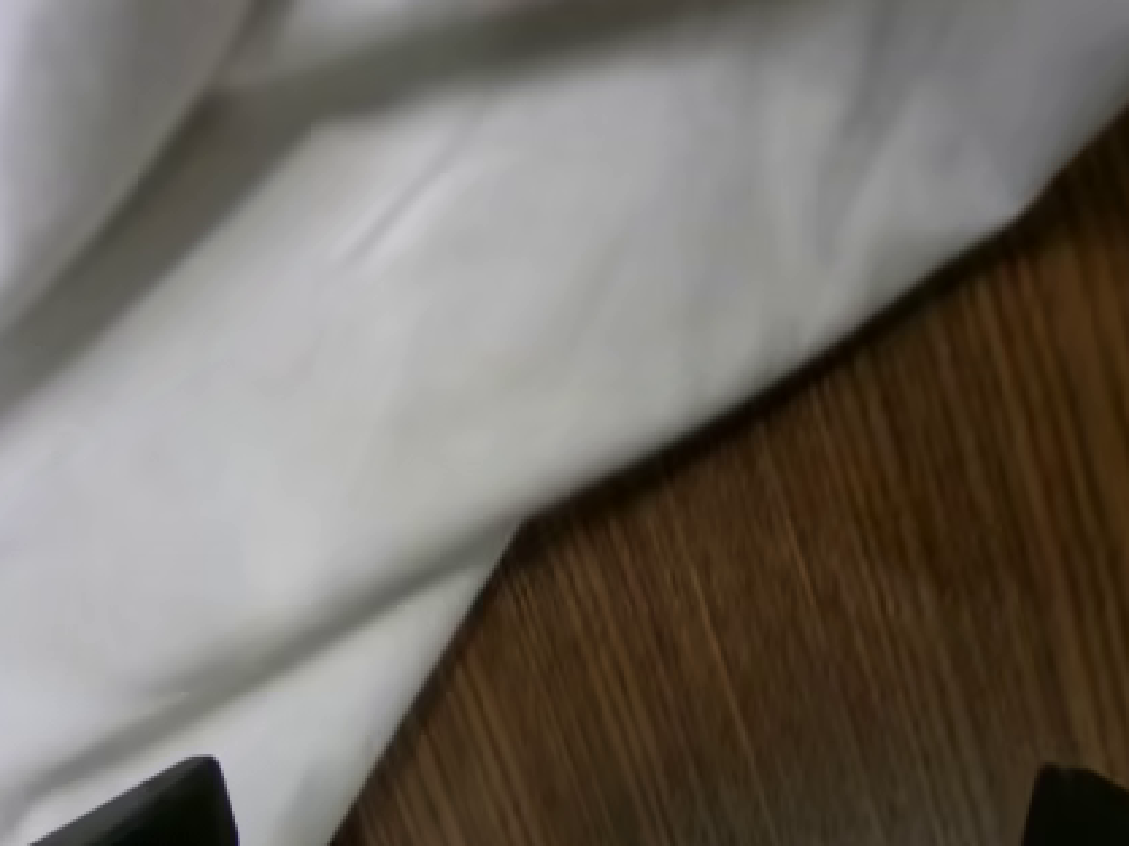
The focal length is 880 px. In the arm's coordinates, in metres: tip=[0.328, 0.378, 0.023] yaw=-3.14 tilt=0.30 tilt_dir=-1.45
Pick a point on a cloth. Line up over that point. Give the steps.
Cloth: pixel (198, 409)
Where the gripper would land: (656, 693)
Error right in the picture ≈ -0.062 m
Error up in the picture ≈ 0.041 m
Picture right, in the arm's axes = (cos(yaw), sin(yaw)) = (cos(-3.14), sin(-3.14)) = (-1.000, -0.002)
Picture up, in the arm's axes = (-sin(yaw), cos(yaw)) = (0.002, -1.000)
Move = error right × picture right + error up × picture up = -0.062 × (-1.000, -0.002) + 0.041 × (0.002, -1.000) = (0.062, -0.041) m
Target = tip + move = (0.328, 0.378) + (0.062, -0.041) = (0.390, 0.337) m
Length of the move = √(0.062² + (-0.041)²) = 0.074 m
Already lined up (within 0.02 m)? 0.074 ≥ 0.02, so no
